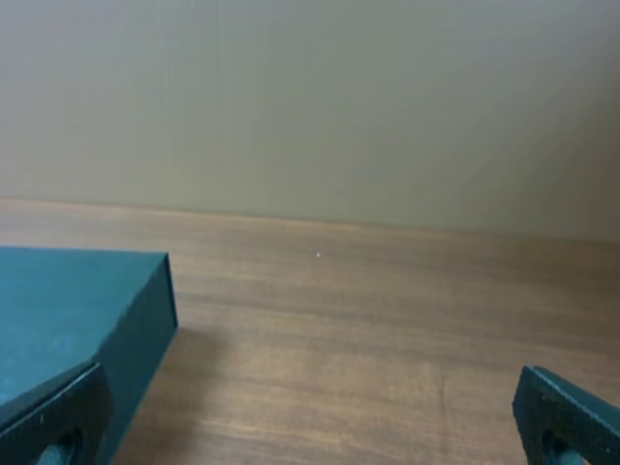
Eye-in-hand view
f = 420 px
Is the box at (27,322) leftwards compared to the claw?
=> Yep
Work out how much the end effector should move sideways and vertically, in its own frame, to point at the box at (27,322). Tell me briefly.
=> Shift 19.1 centimeters to the left and 9.8 centimeters down.
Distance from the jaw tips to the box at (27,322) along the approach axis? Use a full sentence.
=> Moving straight along its axis, the tool tip reaches the level of the box at (27,322) after 15.2 centimeters.
